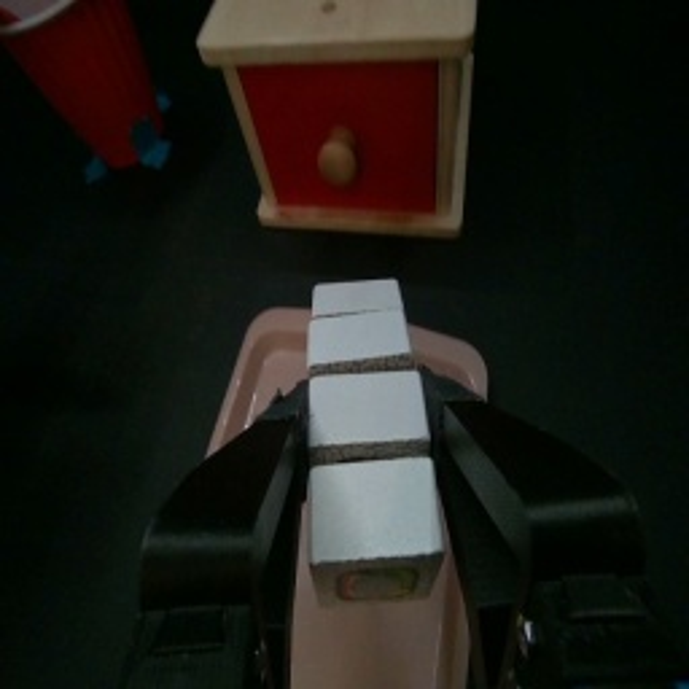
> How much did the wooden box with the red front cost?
Can't tell from the photo.
> checking depth order, point [305, 248] or the spot seen at [364, 445] nearer the camera?
I'd say the spot seen at [364, 445].
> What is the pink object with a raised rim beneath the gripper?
It is a shallow pink tray.
> How far does point [655, 469] lie from the point of view of this shot in cm? No need to be exact.
Depth: 21 centimetres.
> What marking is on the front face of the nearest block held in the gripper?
It has a faint, multicoloured rounded outline on it.
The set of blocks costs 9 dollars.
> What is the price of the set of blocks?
9 dollars
> Tell me if point [28, 472] is beyond 10 centimetres from the camera.
yep
